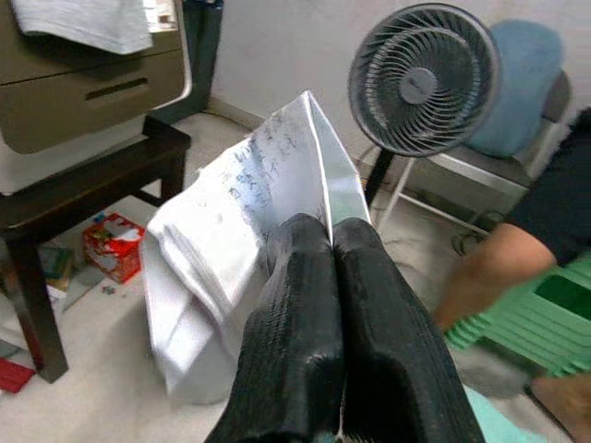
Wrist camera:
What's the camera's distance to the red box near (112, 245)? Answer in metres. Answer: 0.948m.
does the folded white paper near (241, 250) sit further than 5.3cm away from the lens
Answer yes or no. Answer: Yes.
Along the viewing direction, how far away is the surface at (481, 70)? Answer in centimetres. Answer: 63.7cm.
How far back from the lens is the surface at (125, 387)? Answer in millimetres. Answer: 819mm.
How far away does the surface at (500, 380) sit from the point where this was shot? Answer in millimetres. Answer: 1105mm.
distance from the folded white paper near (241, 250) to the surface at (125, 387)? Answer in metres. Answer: 0.866m.
